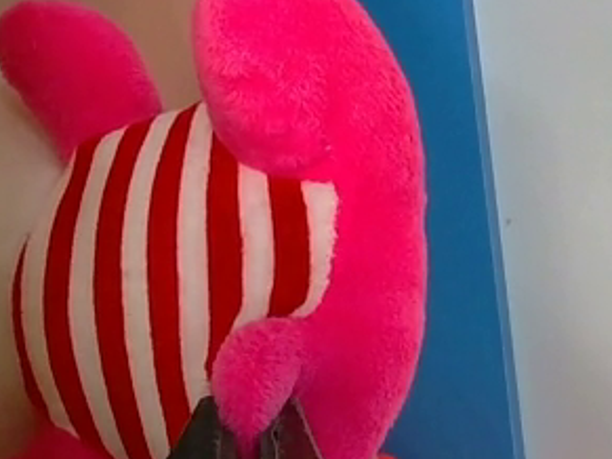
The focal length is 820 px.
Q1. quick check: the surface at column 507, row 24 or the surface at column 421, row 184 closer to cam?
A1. surface at column 421, row 184

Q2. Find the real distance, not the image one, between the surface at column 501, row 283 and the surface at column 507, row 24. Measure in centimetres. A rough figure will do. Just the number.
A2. 10

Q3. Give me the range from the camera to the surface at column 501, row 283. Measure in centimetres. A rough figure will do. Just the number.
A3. 33

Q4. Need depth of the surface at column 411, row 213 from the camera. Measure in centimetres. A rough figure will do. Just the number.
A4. 15

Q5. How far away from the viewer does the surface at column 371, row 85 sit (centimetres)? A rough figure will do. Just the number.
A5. 15

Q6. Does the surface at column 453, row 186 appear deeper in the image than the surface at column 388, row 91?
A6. Yes.

